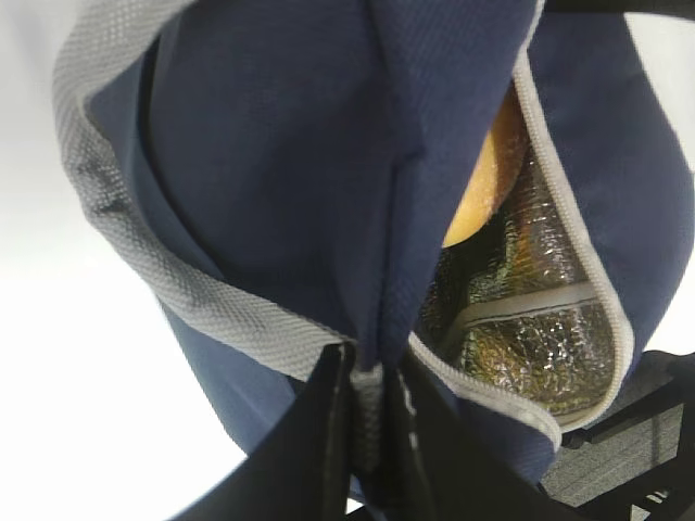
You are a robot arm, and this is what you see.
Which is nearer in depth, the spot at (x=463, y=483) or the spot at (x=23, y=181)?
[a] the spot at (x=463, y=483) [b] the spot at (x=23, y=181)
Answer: a
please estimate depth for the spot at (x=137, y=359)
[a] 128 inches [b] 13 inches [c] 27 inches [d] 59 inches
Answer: b
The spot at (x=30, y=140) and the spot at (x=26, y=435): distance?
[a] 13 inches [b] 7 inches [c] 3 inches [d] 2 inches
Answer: b
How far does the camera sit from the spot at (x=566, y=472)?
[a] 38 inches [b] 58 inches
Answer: b
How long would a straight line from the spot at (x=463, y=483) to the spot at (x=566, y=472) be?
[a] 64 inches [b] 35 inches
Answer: a
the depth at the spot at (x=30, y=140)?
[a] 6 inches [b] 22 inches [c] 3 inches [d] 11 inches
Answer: d
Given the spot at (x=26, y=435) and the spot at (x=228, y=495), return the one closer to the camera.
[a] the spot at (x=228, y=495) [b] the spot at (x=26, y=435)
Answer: a
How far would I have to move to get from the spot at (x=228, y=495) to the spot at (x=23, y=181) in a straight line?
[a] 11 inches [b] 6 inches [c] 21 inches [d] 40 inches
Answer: a
